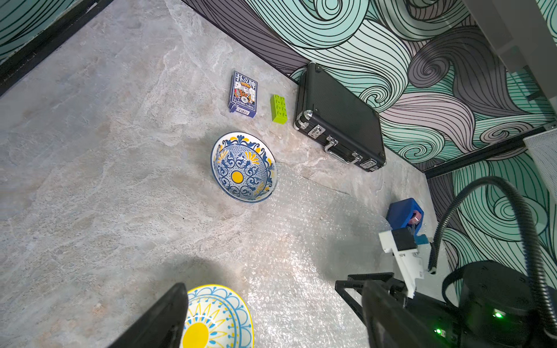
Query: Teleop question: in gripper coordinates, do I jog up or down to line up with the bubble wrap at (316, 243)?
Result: down
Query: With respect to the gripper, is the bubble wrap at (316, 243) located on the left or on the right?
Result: right
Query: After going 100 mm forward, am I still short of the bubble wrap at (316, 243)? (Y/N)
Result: Y
